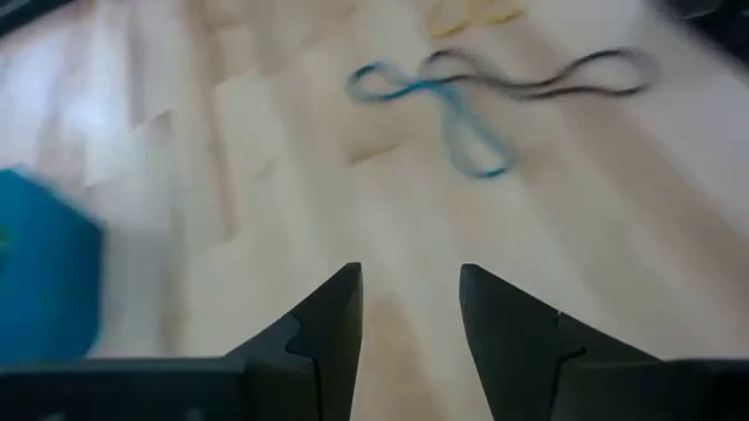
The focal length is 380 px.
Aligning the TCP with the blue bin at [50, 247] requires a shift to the left.
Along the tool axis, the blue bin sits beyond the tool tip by 122 mm.
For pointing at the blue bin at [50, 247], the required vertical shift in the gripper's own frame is down.
